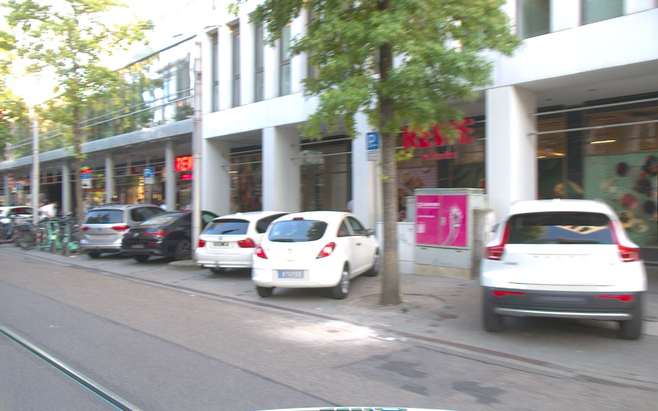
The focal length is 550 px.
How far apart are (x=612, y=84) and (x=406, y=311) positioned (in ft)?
22.7

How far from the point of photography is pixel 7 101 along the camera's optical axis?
3036cm

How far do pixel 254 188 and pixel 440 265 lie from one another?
1377cm

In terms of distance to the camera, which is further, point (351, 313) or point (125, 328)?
point (351, 313)

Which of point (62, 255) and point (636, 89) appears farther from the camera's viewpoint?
point (62, 255)

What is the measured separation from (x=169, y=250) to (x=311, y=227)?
7.10 m

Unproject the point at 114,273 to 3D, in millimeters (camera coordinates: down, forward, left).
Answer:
(1741, 14110, 5595)

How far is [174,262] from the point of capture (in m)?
14.5

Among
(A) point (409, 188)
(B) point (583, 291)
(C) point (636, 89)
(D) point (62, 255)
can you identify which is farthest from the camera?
(D) point (62, 255)

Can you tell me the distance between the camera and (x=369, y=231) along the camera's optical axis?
11.6 meters

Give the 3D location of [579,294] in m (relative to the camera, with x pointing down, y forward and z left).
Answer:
(0.99, 6.26, -2.77)

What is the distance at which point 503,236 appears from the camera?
675cm

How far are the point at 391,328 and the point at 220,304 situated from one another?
3.17 metres

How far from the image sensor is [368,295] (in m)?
10.1

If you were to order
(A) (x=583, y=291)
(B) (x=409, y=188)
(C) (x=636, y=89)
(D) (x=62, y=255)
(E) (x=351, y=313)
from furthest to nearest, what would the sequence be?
(D) (x=62, y=255)
(B) (x=409, y=188)
(C) (x=636, y=89)
(E) (x=351, y=313)
(A) (x=583, y=291)

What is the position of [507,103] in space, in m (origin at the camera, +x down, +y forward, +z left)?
(-1.94, 11.44, -3.58)

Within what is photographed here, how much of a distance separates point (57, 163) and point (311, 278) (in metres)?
30.3

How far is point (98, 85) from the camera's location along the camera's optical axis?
815 inches

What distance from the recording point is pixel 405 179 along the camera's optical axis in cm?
1809

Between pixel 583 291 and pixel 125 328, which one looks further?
pixel 125 328

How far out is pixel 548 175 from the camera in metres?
14.5

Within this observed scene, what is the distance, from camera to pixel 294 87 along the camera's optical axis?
16415mm

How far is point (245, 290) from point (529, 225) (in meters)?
6.23
